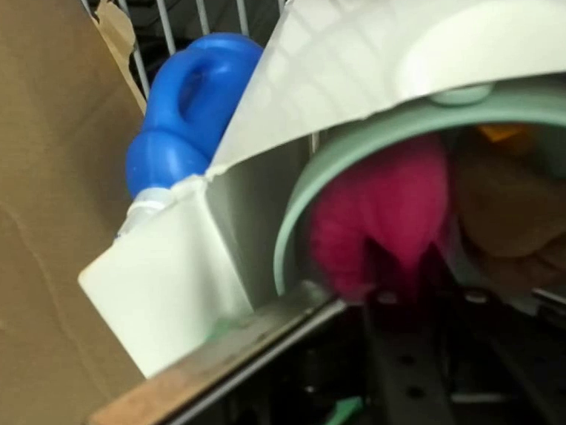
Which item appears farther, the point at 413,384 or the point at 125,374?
the point at 125,374

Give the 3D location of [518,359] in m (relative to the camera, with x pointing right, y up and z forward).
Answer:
(0.041, -0.026, 0.092)

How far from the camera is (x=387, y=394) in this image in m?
0.08

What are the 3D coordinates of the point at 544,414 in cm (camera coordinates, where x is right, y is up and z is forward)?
(3.8, -2.9, 7.7)

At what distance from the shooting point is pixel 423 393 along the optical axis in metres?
0.08

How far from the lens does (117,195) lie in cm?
27.7

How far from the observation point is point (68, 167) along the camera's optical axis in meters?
0.25

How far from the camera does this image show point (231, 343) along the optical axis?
0.360ft

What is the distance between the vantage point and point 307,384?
11.4 centimetres

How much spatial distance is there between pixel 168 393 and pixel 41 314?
6.42 inches

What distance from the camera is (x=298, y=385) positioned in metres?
0.11

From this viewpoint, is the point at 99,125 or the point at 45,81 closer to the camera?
the point at 45,81

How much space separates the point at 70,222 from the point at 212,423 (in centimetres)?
18.1

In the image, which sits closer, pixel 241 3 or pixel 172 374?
pixel 172 374

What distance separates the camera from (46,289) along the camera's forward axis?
0.24m

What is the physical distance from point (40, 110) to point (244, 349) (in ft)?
0.58

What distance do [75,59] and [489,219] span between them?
0.665 ft
